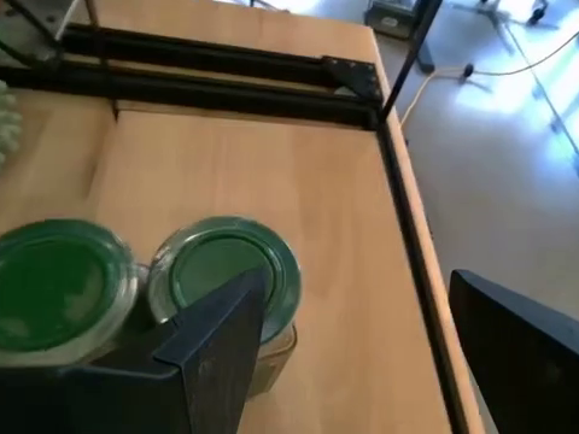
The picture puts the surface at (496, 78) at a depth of 194.9 cm.
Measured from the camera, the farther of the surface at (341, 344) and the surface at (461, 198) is the surface at (461, 198).
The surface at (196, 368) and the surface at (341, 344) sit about 16.6 cm from each other.
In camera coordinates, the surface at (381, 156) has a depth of 30.5 cm.
